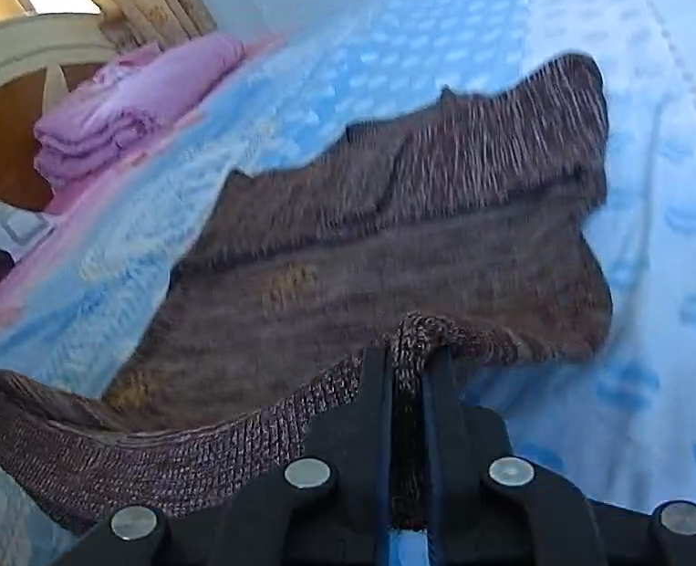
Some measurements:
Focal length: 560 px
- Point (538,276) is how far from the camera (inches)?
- about 11.9in
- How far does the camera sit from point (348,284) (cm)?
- about 39.6cm
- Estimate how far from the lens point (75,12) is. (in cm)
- about 152.4cm
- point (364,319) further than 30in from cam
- nope
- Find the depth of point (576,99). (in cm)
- about 40.0cm
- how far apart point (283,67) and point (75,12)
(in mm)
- about 962mm
